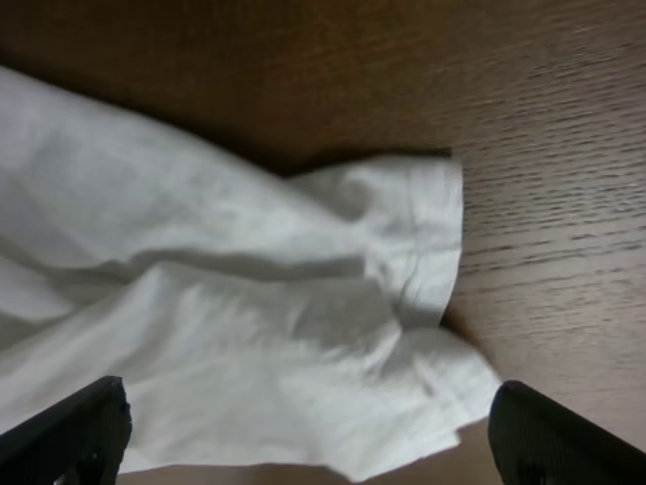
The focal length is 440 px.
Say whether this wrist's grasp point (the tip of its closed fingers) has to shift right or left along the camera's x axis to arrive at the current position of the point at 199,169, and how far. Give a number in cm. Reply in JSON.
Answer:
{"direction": "left", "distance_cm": 4.3}

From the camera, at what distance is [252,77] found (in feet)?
0.482

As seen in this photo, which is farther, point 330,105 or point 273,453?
point 273,453

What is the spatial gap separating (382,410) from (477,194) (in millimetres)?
125

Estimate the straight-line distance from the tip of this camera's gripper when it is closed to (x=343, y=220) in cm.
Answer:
8.9

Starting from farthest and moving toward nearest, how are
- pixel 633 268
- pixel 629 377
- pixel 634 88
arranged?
pixel 629 377 > pixel 633 268 > pixel 634 88

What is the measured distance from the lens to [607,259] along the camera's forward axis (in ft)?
0.581

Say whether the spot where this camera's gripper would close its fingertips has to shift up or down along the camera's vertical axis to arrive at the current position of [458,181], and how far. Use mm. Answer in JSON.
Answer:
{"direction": "up", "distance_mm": 57}

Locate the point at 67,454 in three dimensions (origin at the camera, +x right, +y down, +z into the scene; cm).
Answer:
(-4.2, 3.5, 7.1)

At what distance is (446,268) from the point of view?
0.182 m

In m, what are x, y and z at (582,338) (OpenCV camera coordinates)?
(0.117, 0.044, 0.201)

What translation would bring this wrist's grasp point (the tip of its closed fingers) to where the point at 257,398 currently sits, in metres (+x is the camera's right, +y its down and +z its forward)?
(-0.032, 0.049, 0.140)

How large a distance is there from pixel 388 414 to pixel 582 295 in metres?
0.110

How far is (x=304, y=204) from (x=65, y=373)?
171 mm

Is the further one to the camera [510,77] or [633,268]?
[633,268]

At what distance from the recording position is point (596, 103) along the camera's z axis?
0.478 feet

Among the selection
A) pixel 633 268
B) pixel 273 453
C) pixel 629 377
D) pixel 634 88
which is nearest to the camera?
pixel 634 88

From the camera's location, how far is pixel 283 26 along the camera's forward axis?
5.44 inches

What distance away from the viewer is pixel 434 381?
0.213 metres

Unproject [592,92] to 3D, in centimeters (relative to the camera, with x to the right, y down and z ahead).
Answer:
(8.8, -4.9, 14.4)

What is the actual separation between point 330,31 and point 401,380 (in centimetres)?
15.9

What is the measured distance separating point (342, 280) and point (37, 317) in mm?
155

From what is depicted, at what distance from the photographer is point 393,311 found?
201mm

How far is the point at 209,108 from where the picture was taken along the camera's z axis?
0.503 feet

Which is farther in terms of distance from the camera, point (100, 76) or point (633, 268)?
point (633, 268)

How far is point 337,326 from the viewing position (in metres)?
0.206

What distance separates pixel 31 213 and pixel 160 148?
7.3cm
